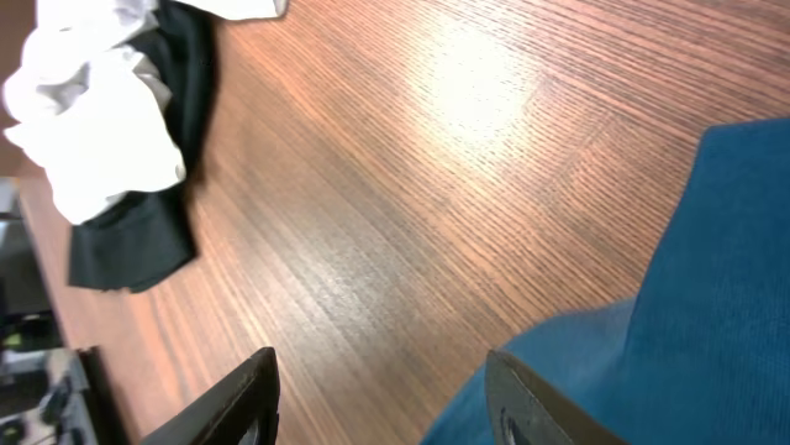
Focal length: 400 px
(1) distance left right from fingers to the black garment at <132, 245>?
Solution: 24.1 cm to the left.
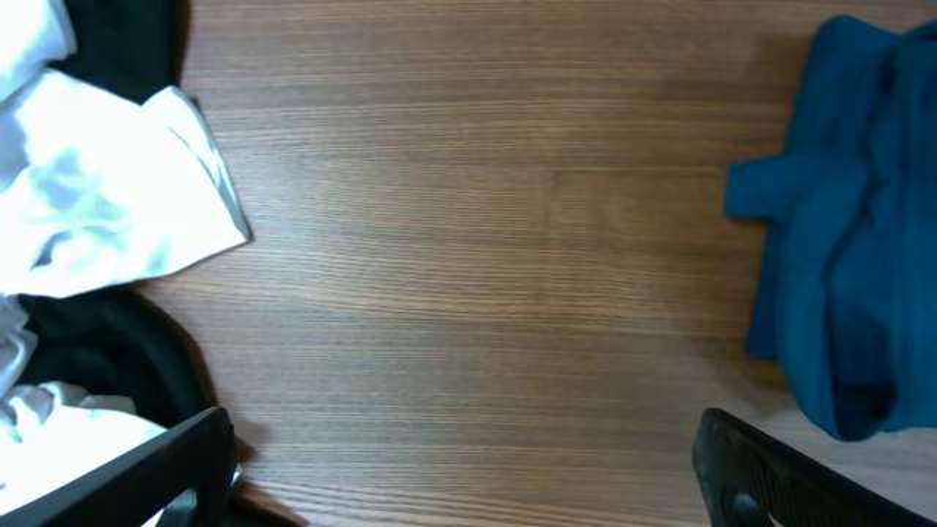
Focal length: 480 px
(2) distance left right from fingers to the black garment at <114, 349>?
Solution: 22.6 cm to the left.
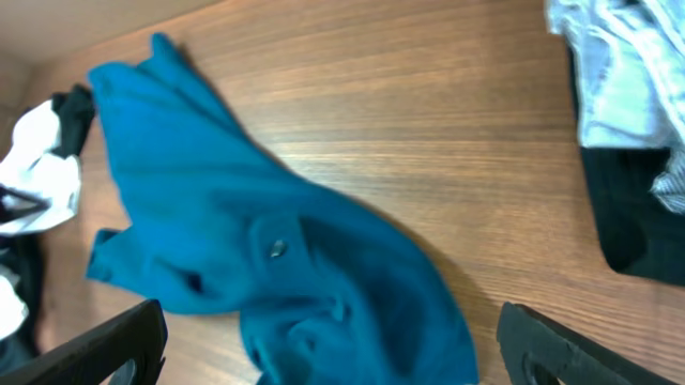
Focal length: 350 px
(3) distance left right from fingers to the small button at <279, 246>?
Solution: 3.7 cm to the left.
